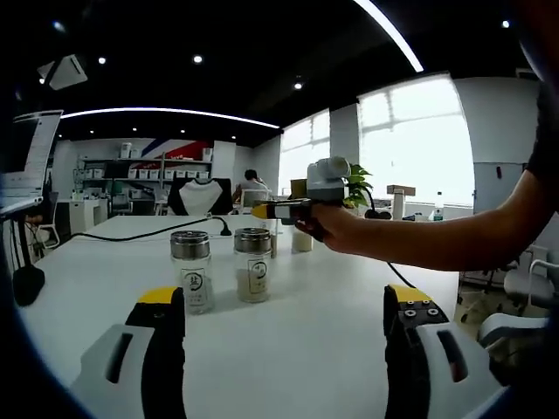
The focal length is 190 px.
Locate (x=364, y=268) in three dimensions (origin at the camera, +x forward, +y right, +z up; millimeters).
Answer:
(328, 158, -119)

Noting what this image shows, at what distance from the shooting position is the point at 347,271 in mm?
314

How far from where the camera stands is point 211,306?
177 mm

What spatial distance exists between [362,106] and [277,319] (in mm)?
3269

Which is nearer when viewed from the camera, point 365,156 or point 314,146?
point 365,156

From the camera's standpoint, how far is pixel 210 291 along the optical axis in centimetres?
17.5

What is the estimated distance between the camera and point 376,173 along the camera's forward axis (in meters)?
2.441

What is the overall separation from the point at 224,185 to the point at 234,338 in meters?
1.185

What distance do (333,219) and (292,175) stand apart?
154.81 inches

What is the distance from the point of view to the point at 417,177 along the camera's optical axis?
1906 mm

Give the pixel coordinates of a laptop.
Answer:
[27, 157]

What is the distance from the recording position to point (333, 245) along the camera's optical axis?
0.286 meters

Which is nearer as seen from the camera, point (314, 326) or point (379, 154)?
point (314, 326)

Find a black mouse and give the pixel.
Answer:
(28, 284)

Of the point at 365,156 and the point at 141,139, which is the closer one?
the point at 365,156

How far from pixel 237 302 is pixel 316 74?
10.353ft

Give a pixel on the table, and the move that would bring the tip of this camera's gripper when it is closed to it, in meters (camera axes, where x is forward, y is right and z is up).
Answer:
[306,357], offset (-0.009, 0.020, -0.074)

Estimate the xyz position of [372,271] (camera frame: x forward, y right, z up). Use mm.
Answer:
(310, 167, -119)

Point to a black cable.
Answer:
(139, 236)

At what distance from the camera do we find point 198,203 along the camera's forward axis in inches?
45.06

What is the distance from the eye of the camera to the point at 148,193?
3878 millimetres
